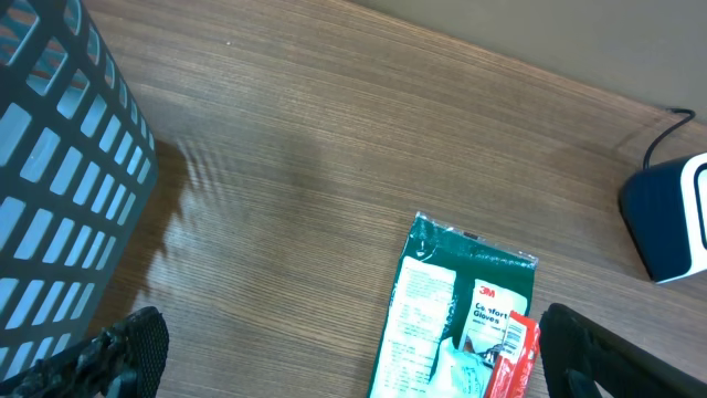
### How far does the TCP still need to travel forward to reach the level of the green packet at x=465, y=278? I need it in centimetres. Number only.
21

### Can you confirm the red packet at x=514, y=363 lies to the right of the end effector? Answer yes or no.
yes

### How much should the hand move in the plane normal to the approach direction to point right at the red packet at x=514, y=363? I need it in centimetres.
15 to the right, 21 down

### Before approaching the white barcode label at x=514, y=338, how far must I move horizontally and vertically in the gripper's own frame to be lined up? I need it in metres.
0.15 to the right, 0.19 down

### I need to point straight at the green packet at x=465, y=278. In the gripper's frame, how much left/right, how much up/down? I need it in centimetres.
11 to the right, 15 down

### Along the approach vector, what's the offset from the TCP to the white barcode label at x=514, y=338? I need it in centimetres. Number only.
17

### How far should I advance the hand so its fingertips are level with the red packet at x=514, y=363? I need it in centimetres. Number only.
16

